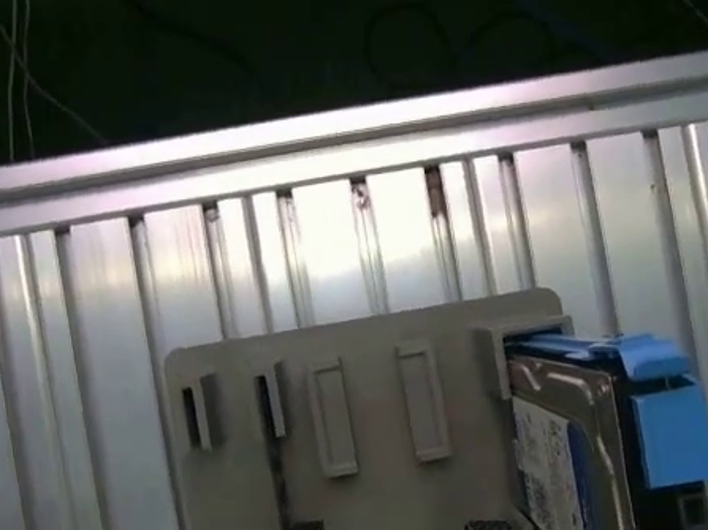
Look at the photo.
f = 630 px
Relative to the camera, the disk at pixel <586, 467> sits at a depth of 0.200 meters.
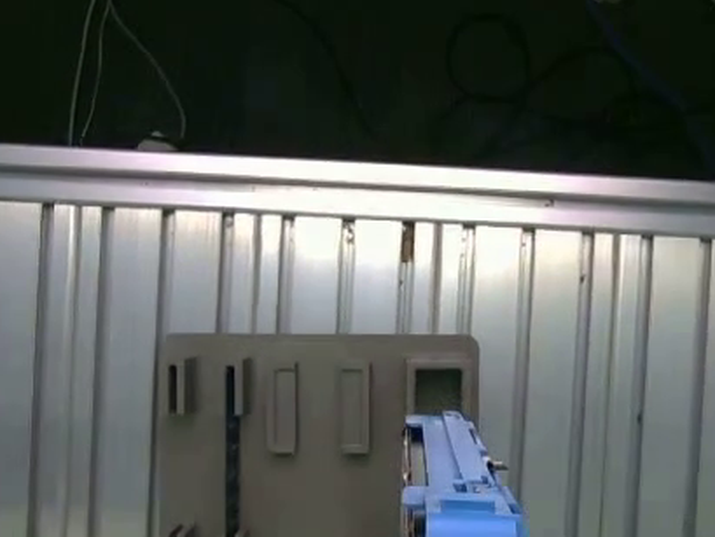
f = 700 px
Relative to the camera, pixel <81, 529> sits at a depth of 0.463 meters.
